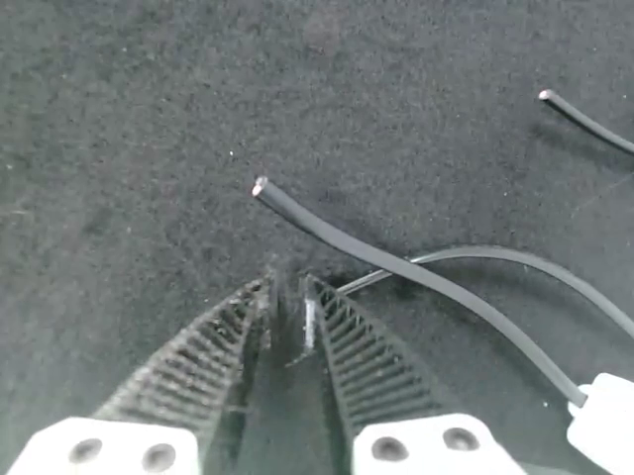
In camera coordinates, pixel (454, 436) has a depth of 8.3 cm.
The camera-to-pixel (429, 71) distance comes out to 15.9 cm.
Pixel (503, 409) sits 16.2 cm from the camera.
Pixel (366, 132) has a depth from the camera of 15.3 cm.
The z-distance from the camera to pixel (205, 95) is 14.0 cm.
